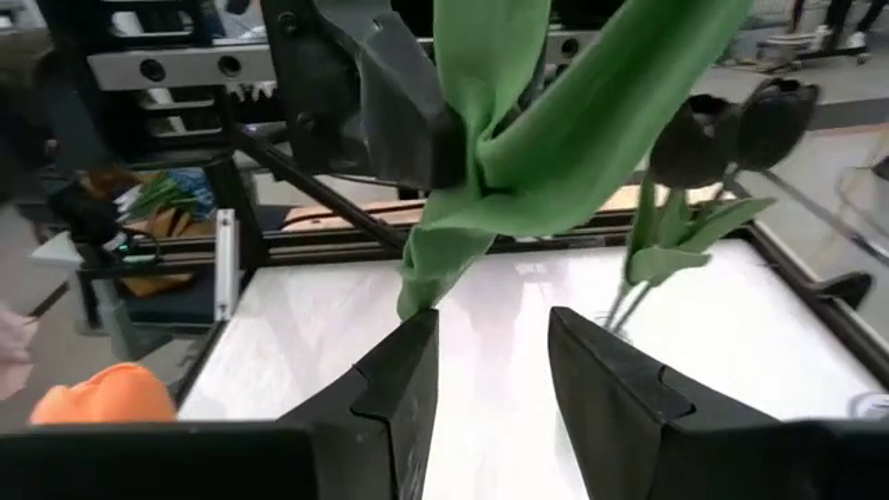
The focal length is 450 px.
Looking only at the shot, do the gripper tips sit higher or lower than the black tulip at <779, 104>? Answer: lower
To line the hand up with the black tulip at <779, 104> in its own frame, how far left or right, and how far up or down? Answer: 5.6 inches to the right and 1.9 inches up
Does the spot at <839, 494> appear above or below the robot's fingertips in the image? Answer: below
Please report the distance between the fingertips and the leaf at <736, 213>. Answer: roughly 9.1 inches
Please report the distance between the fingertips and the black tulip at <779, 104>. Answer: roughly 7.6 inches
